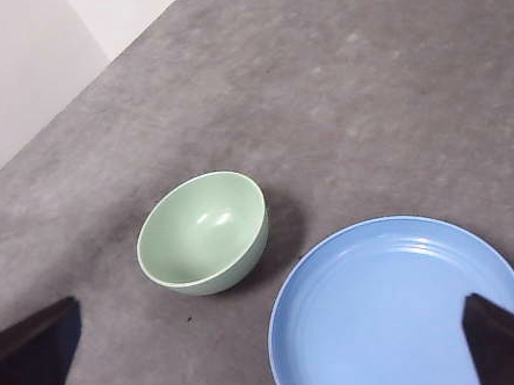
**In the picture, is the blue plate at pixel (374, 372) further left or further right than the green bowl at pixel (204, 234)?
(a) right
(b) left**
a

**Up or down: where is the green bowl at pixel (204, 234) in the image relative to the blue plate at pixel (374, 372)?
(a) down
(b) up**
b

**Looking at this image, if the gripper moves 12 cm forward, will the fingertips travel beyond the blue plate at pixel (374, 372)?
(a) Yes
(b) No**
b

